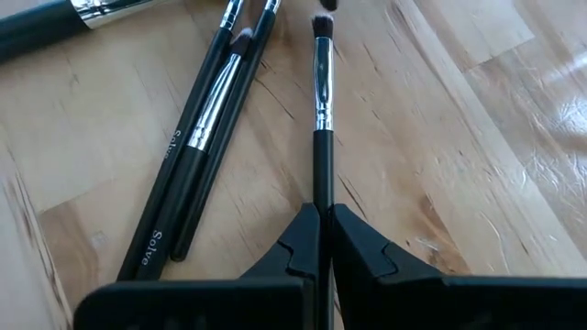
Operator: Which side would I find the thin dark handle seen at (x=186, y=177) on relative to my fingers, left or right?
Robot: left
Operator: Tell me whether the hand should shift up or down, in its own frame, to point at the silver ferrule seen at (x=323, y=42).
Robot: up
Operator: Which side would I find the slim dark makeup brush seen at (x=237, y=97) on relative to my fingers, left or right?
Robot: left
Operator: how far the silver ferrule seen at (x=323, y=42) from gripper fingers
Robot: 2.4 inches
